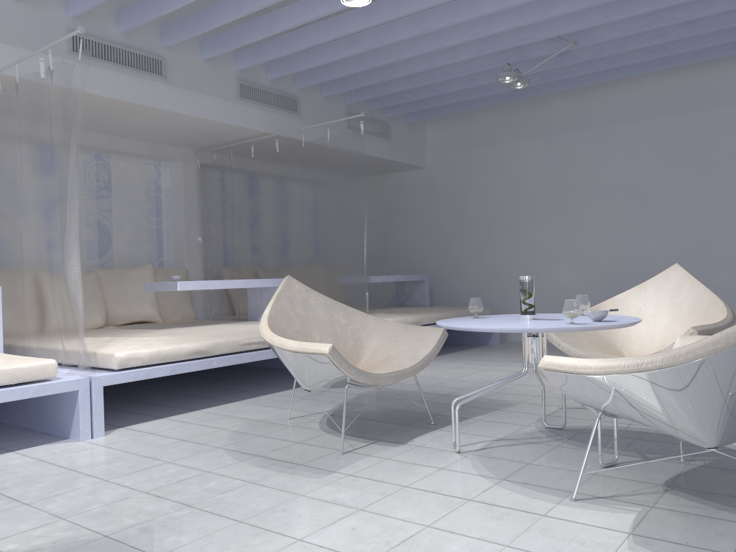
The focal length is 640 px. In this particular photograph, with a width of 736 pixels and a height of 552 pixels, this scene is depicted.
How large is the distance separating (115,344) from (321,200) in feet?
6.83

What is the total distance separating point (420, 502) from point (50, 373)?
1874mm

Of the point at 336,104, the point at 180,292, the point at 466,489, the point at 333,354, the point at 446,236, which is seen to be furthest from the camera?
the point at 446,236

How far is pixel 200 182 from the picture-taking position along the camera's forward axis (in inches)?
237

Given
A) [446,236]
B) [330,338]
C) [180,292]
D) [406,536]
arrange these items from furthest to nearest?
[446,236] > [180,292] > [330,338] > [406,536]

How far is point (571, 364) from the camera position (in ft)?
6.21

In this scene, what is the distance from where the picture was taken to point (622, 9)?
436 cm

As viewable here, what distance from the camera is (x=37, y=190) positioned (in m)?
3.38

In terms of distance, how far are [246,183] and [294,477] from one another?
370 cm

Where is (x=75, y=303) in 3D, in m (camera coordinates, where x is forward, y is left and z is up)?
(3.10, 1.42, -0.13)

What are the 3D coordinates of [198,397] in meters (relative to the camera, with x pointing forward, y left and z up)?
(4.10, 1.09, -0.78)

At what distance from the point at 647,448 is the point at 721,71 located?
14.4 ft

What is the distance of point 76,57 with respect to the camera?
4.11 m

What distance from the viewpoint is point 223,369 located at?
17.7 ft

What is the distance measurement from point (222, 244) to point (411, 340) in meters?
3.07

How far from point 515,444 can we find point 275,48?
3560mm

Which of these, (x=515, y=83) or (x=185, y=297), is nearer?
(x=515, y=83)

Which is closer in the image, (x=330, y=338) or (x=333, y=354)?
(x=333, y=354)

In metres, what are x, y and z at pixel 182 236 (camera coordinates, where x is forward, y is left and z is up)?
(5.97, 1.73, 0.37)

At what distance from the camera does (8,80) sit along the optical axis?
386 centimetres

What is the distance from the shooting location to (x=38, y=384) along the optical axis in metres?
2.88

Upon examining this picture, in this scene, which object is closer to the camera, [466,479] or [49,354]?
[466,479]

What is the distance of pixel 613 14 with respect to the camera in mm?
4392
